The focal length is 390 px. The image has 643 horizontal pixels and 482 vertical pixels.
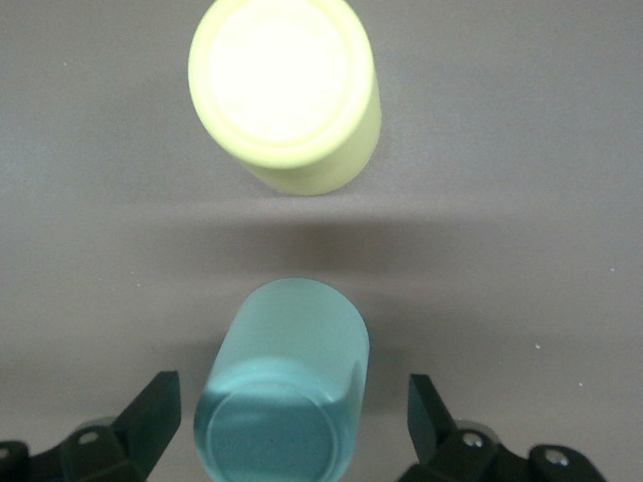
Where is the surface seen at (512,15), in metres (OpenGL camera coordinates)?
(0.091, 0.110, -0.186)

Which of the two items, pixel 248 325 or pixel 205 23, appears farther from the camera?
pixel 248 325

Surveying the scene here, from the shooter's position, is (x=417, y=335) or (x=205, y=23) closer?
(x=205, y=23)

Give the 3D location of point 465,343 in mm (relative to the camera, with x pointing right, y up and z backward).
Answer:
(76, -54, -208)

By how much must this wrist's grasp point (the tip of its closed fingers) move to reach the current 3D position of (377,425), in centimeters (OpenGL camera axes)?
(4.1, -4.2, -5.2)

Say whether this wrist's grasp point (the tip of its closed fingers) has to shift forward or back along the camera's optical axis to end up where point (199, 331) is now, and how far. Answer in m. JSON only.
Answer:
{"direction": "forward", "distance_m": 0.049}

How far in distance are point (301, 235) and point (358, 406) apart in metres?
0.09

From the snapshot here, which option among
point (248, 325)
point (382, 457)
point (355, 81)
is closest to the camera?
point (355, 81)

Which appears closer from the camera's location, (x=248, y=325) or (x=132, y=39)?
(x=248, y=325)

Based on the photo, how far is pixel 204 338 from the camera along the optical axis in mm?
214

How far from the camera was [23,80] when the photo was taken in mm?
199

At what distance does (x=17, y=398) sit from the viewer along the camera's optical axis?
22.3 cm

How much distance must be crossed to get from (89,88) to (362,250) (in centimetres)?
16.4

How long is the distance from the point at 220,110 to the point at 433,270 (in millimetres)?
136

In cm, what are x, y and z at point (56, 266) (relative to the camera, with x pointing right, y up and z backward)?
(-14.7, -1.3, -21.2)

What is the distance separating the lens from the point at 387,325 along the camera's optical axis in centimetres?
20.8

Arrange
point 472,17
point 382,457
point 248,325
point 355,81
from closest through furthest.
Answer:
point 355,81, point 248,325, point 472,17, point 382,457

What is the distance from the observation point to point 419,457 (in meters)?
0.13

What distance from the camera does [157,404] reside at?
129 millimetres

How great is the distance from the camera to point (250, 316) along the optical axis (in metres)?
0.17

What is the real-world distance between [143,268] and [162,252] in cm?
1.4

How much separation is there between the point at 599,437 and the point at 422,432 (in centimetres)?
15.2

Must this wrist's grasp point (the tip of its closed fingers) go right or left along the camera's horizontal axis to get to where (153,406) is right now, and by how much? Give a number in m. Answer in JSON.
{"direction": "left", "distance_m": 0.045}

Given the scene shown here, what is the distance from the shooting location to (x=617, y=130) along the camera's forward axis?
19.0 cm

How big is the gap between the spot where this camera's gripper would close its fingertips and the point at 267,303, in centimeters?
3.9

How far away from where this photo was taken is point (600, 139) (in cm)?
19.1
